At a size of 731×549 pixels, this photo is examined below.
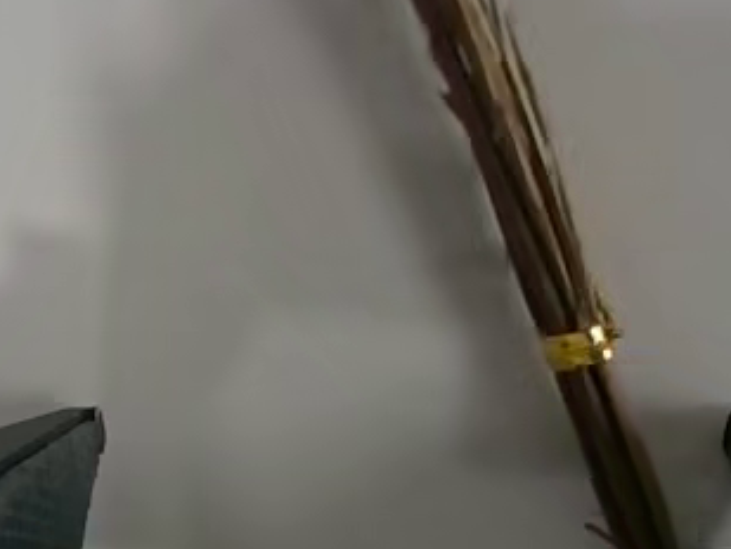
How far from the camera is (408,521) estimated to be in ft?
0.378

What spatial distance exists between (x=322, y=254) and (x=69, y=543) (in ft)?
0.150

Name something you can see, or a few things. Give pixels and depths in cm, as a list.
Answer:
- small yellow-orange bouquet (550, 268): 10.5 cm

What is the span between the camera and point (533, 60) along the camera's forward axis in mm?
114

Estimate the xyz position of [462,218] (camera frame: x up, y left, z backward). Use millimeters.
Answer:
(7, -12, -114)

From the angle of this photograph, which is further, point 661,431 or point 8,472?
point 661,431

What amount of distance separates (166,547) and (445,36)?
0.072m

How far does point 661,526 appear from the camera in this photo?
0.342 ft

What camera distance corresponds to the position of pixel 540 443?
113mm

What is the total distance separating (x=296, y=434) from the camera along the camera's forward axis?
0.381 ft

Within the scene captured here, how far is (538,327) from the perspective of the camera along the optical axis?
107 millimetres

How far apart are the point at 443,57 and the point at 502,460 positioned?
48 mm

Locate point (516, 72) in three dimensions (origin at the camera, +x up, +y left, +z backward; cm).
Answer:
(2.3, -1.7, -10.9)

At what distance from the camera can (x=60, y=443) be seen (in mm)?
90

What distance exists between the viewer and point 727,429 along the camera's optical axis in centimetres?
10.9

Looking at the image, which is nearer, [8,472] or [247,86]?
[8,472]

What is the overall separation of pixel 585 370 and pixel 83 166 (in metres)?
0.068
